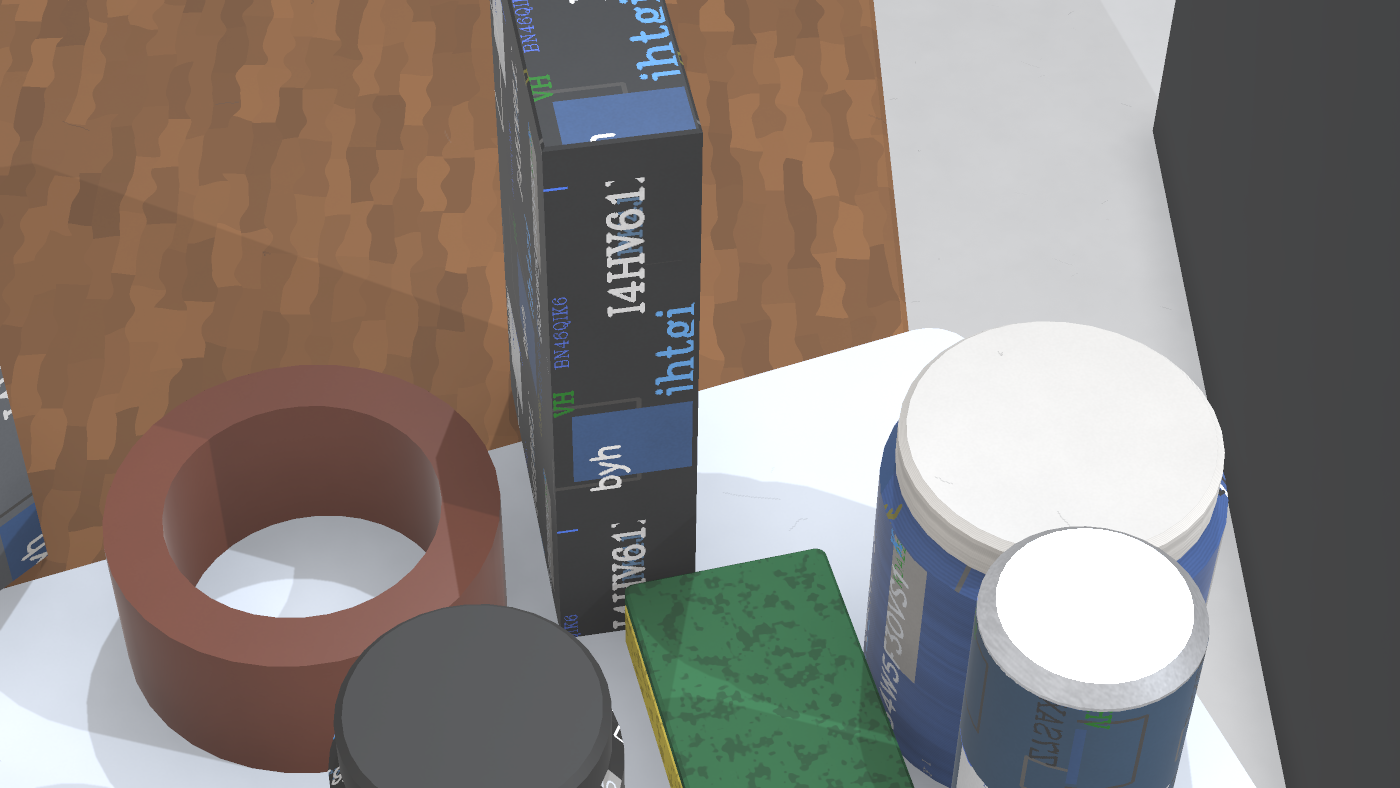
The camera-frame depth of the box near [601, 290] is 0.69 metres.
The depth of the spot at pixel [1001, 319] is 2.13 metres.
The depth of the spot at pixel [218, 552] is 0.81 metres.
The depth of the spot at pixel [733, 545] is 0.82 metres.
